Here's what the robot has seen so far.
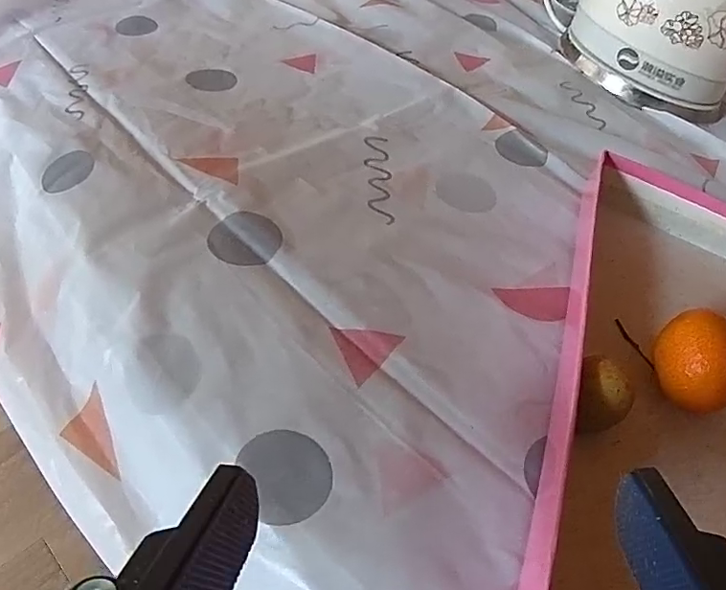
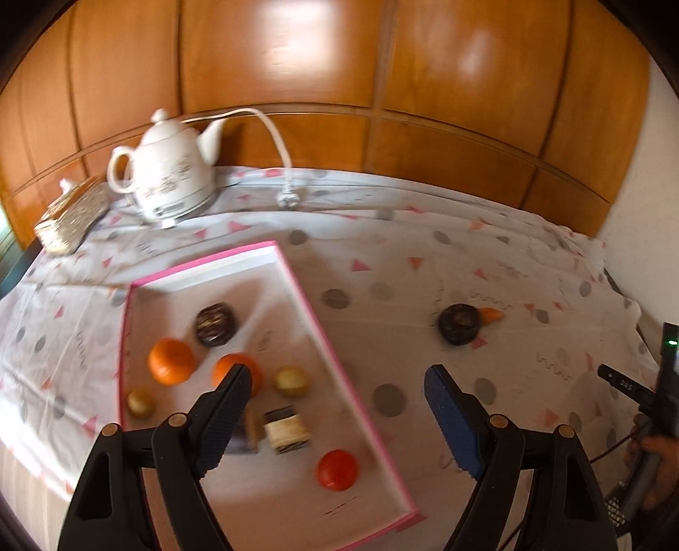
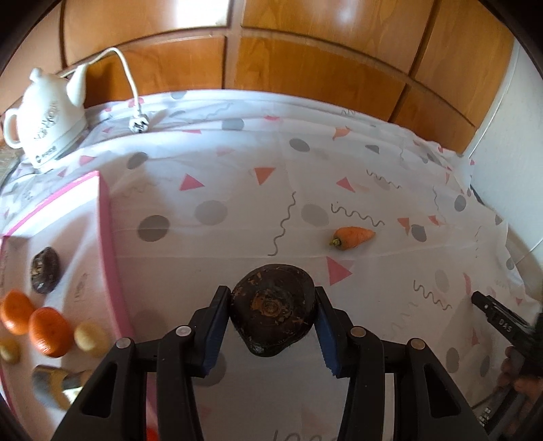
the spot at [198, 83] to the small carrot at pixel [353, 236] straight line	379 mm
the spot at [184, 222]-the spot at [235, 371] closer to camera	The spot at [235, 371]
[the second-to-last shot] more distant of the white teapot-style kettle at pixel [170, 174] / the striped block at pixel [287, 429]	The white teapot-style kettle
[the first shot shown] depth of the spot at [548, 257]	261 mm
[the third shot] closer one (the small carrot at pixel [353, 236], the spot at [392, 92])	The small carrot at pixel [353, 236]
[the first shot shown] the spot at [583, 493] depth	177 mm
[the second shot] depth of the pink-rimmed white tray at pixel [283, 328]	245 mm
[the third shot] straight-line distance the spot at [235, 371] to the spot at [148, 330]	66 mm
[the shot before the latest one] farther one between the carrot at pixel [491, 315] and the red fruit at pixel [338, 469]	The carrot
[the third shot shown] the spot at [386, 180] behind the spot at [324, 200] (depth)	56 mm
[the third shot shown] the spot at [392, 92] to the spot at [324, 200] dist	369 mm
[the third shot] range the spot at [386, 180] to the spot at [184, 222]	287 mm
